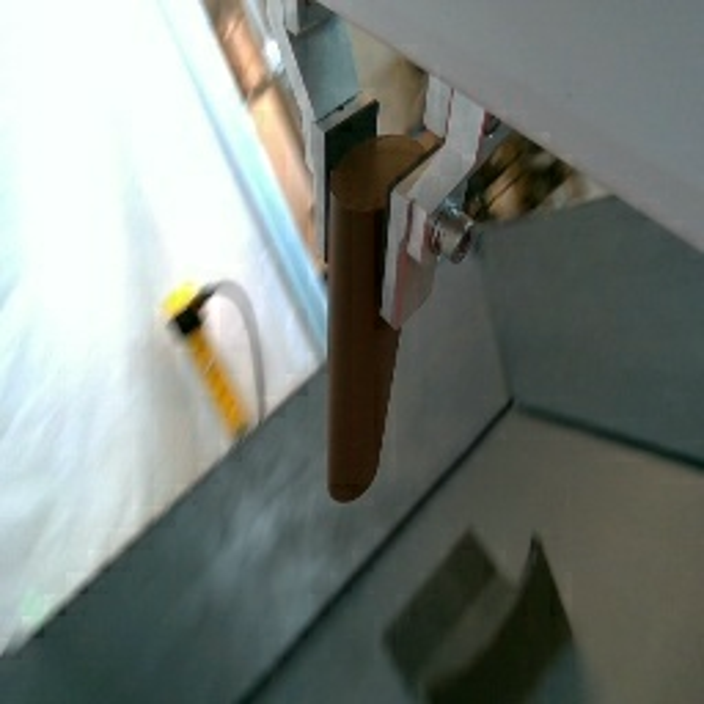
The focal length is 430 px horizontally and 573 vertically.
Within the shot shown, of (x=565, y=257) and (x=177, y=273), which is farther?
(x=177, y=273)

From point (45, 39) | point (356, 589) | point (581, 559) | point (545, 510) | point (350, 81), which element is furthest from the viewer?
point (45, 39)

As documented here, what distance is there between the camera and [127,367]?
0.626m

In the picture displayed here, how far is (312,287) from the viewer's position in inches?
27.14

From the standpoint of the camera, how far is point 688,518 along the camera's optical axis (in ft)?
1.160

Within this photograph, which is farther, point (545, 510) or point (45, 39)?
point (45, 39)

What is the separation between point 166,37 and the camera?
62.1 cm

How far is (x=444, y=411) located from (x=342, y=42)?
0.514 metres

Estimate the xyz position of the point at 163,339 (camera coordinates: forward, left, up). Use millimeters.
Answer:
(643, 270, 17)

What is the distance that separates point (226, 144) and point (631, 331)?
561 millimetres

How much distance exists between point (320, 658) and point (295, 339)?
36.6cm

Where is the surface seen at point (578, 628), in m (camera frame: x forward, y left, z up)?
(0.339, -0.187, -0.163)

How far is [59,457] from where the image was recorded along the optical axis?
59.6cm

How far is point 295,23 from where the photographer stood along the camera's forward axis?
107 mm

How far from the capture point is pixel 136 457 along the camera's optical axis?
63.0 centimetres

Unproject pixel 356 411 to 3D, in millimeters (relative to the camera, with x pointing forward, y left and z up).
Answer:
(177, -5, -17)

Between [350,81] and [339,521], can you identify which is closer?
[350,81]

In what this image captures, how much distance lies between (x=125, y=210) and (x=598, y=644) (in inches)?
26.38

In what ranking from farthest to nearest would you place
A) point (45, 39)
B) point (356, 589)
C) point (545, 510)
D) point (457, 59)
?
point (45, 39), point (356, 589), point (545, 510), point (457, 59)

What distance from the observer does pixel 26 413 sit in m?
0.585

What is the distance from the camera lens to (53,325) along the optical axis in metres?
0.594

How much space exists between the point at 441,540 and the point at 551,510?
12.1 cm

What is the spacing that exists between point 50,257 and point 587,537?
698 mm
